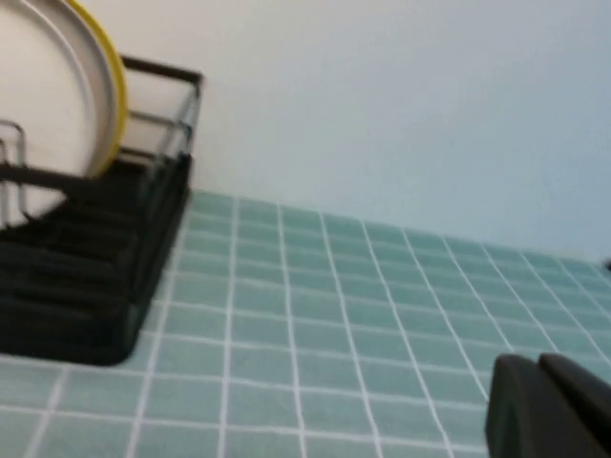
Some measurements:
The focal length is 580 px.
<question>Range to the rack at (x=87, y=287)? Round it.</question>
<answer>40 cm</answer>
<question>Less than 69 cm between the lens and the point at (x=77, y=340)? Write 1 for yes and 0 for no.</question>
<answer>1</answer>
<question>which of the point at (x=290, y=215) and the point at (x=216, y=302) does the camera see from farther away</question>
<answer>the point at (x=290, y=215)</answer>
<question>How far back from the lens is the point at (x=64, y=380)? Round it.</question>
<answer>36 cm</answer>
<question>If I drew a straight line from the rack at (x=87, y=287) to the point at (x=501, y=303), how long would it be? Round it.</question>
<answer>40 cm</answer>
